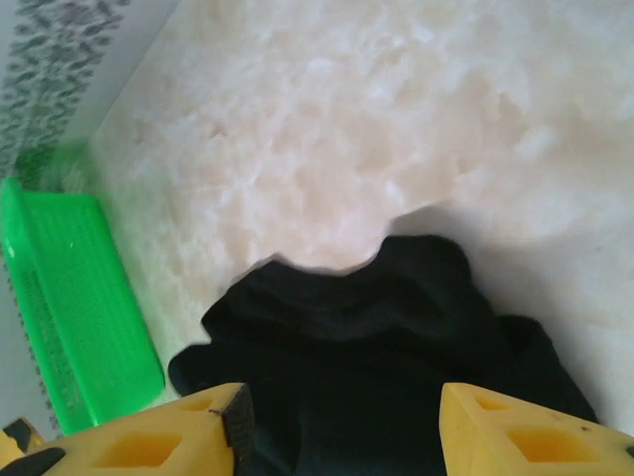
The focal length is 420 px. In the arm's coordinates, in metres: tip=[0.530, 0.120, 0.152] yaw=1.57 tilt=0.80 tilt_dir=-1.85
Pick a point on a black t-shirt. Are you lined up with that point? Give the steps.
Black t-shirt: at (376, 389)
Spot straight below the gripper: (557, 269)
Gap right in the picture ~ -0.073 m
Gap up in the picture ~ -0.077 m
Picture right, in the arm's axes = (cos(yaw), sin(yaw)) = (cos(1.57), sin(1.57)) = (0.001, 1.000)
Picture up, in the arm's axes = (-sin(yaw), cos(yaw)) = (-1.000, 0.001)
Move = gap right * picture right + gap up * picture up = -0.073 * (0.001, 1.000) + (-0.077) * (-1.000, 0.001) = (0.077, -0.073) m
New position = tip + move = (0.530, 0.120) + (0.077, -0.073) = (0.607, 0.047) m
Distance to move = sqrt(0.077**2 + (-0.073)**2) = 0.106 m
Lined up (within 0.02 m)? 0.106 >= 0.02, so no
